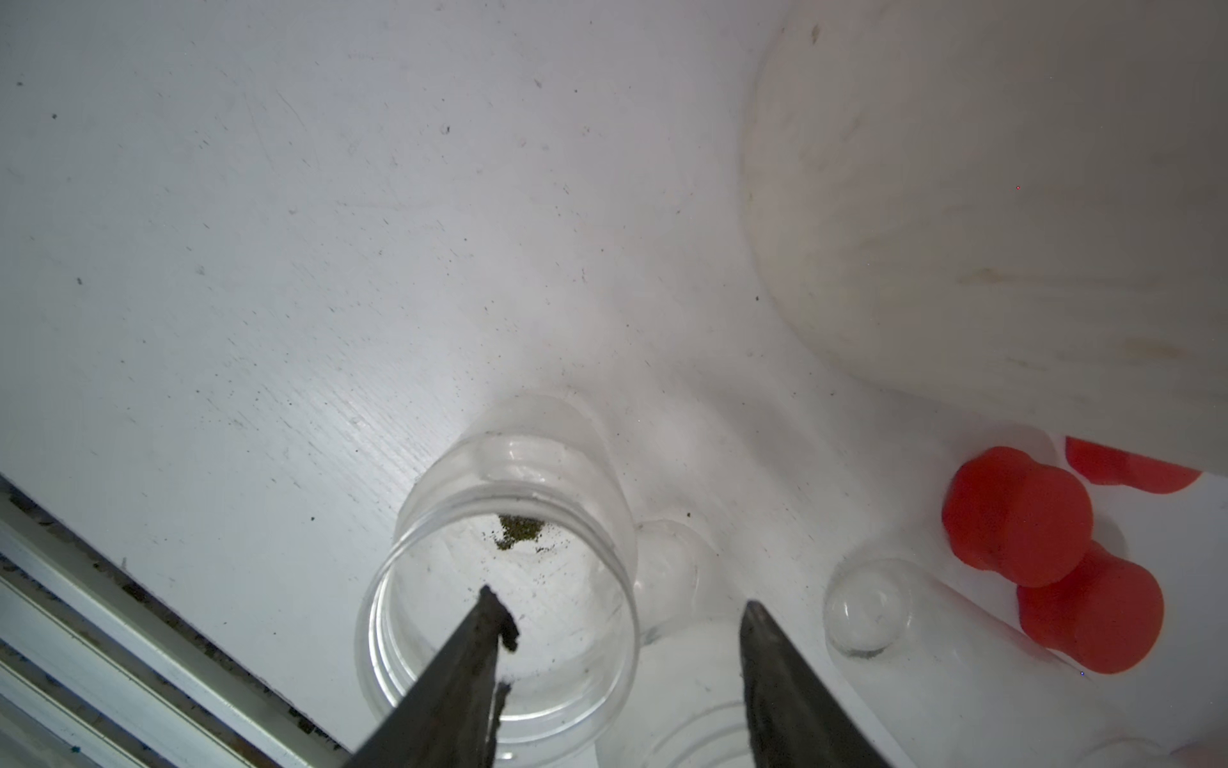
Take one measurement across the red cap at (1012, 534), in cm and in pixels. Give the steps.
True size ~ 6.1 cm
Edge pixels: (996, 572), (1042, 464)
Size in the image = sqrt((1042 - 996)**2 + (572 - 464)**2) = 117 px
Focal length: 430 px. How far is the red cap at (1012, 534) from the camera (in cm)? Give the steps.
Distance from the camera = focal length * true size / size in the image = 430 * 6.1 / 117 = 22.4 cm
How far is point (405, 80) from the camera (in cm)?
19.4
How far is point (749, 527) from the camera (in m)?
0.24
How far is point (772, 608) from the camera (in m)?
0.25
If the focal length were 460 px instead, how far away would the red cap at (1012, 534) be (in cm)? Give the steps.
Distance from the camera = focal length * true size / size in the image = 460 * 6.1 / 117 = 24.0 cm
